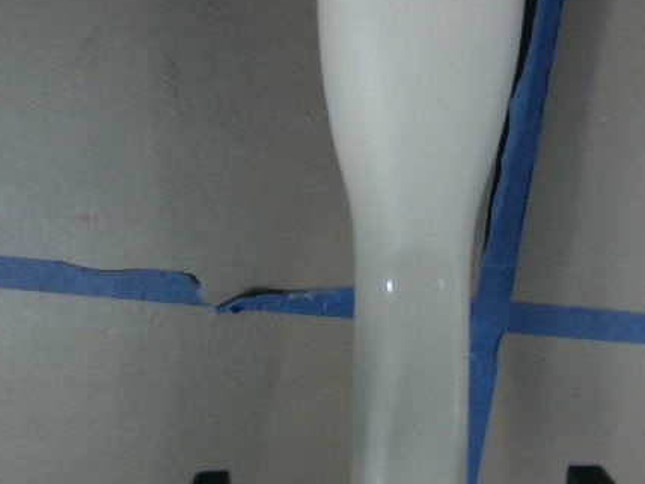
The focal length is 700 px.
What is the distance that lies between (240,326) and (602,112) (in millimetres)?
115

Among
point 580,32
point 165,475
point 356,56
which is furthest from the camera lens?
point 165,475

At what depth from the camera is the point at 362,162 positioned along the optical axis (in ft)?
0.429

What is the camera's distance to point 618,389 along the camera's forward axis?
8.13 inches

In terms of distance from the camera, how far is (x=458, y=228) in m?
0.133

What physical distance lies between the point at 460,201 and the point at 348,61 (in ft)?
0.109

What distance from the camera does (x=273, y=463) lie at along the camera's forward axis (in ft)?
0.718

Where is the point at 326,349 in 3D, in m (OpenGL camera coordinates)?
(0.001, -0.031, -0.206)

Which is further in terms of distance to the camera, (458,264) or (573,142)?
(573,142)

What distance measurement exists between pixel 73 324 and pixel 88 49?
7.9 cm

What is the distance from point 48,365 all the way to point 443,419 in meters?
0.129

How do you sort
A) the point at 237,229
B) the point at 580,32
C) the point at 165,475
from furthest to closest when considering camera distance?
the point at 165,475, the point at 237,229, the point at 580,32

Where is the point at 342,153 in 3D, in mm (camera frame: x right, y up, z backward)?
(4, 17, -133)

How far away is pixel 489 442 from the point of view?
21.4 centimetres

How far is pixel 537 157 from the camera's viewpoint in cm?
18.5

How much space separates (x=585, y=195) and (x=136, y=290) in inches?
5.04

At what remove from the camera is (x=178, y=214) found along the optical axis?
7.64 inches

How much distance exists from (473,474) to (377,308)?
0.110 metres

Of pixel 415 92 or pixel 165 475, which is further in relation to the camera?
pixel 165 475

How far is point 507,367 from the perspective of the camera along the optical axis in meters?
0.205

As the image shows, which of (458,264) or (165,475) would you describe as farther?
(165,475)

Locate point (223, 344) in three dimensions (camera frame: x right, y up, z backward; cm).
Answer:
(-2.9, -3.0, -20.6)

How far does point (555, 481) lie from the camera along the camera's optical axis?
8.56 inches
